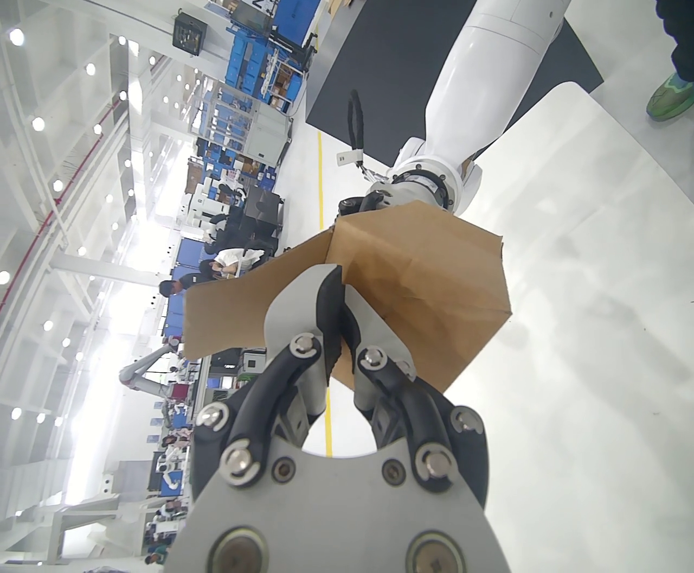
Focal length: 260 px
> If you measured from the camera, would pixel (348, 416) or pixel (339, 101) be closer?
Pixel (339, 101)
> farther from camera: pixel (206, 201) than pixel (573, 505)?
Yes
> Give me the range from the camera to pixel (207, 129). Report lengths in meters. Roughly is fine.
Approx. 5.1m
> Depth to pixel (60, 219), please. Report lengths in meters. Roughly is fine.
Approx. 4.6m
